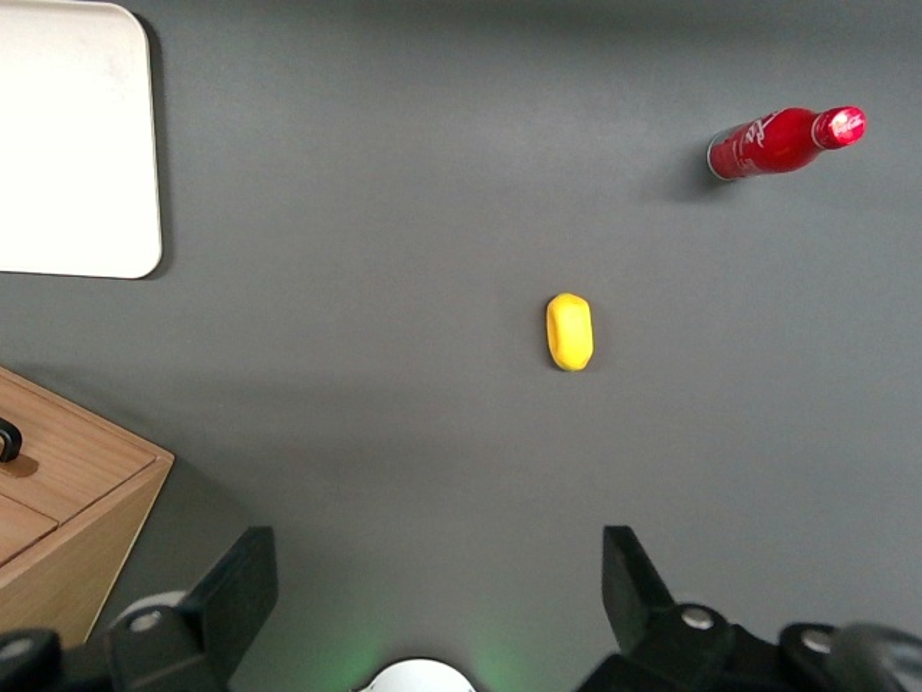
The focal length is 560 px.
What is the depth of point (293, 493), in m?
0.655
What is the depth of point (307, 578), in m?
0.680
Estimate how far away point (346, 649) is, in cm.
70.3
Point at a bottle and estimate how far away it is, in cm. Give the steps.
Location: (780, 143)
Edges: (777, 111), (796, 168)
Apparent span = √((796 - 777)² + (168 - 111)²) = 60 px
Real span ≈ 5.0 cm
Depth = focal length · real span / apparent span = 560 · 5.0 / 60 = 46.7 cm
